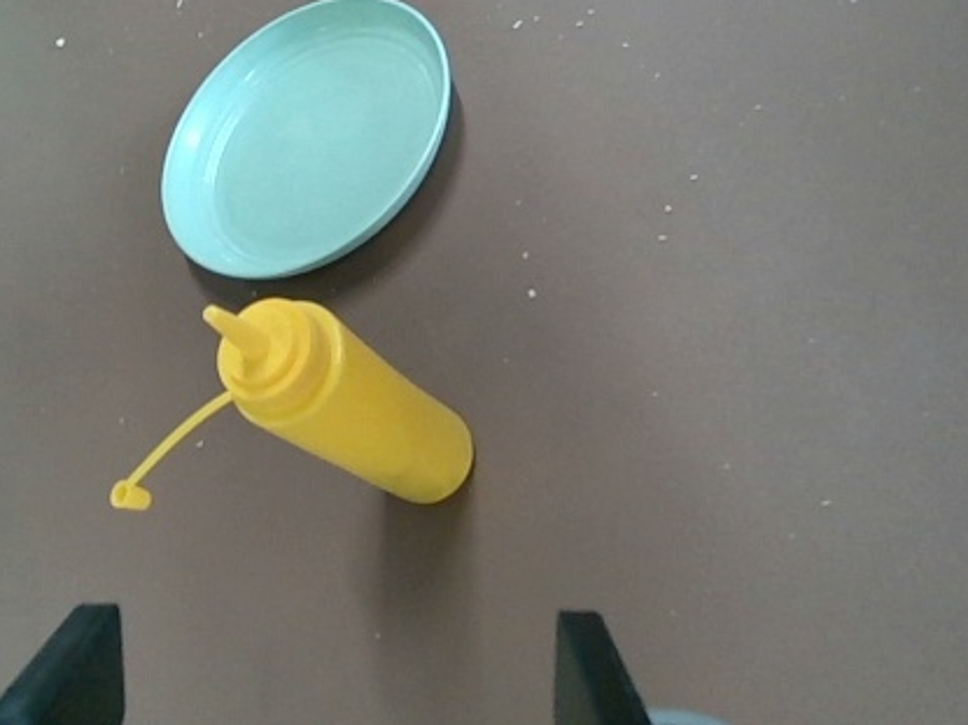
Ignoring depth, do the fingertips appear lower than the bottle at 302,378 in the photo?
Yes.
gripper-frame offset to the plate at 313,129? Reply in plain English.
Shift 0.042 m left, 0.128 m up and 0.418 m forward.
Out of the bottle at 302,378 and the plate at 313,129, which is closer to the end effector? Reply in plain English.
It's the bottle.
